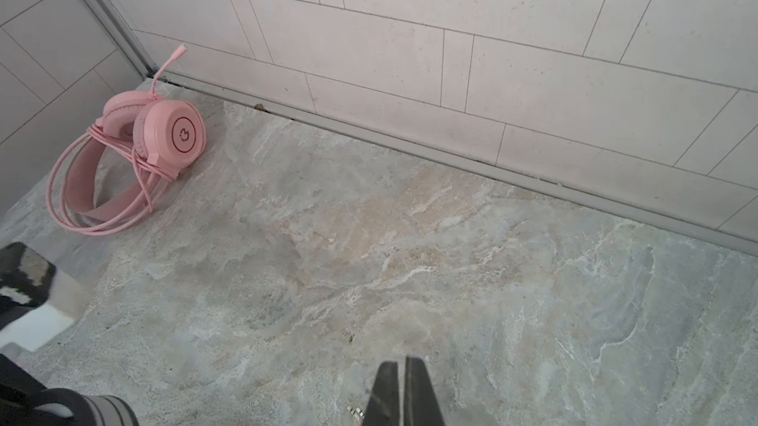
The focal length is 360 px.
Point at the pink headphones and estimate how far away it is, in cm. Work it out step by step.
Position in the image: (151, 128)
Edges: (101, 117), (174, 180)
Size in the image = √((174 − 101)² + (180 − 117)²) = 96 px
Physical size ≈ 14.5 cm
Depth = focal length × physical size ÷ size in the image = 360 × 14.5 ÷ 96 = 54.4 cm
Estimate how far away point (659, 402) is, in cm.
38.9
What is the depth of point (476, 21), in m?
0.421
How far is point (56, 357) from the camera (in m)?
0.450
